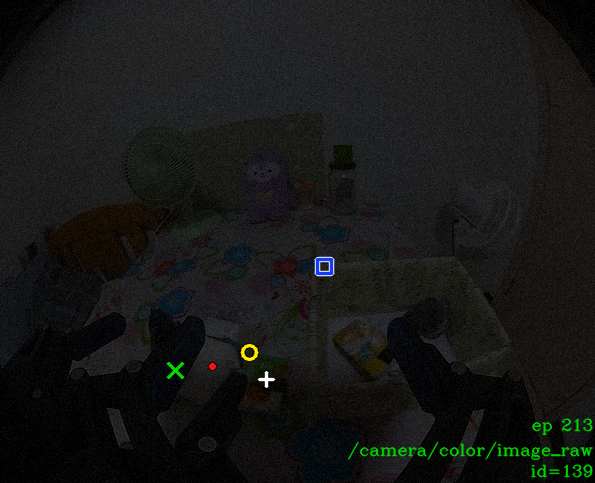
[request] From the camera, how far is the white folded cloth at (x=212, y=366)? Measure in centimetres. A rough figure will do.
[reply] approximately 24 cm
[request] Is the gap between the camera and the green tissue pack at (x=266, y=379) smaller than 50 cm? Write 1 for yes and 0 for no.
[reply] 1
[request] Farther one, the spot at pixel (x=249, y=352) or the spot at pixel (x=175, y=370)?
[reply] the spot at pixel (x=249, y=352)
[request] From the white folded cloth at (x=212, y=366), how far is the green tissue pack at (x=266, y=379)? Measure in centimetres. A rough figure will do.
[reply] approximately 7 cm
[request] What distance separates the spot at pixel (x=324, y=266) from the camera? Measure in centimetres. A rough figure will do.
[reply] approximately 26 cm
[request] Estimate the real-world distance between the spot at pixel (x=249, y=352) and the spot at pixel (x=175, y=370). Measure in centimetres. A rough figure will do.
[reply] approximately 23 cm
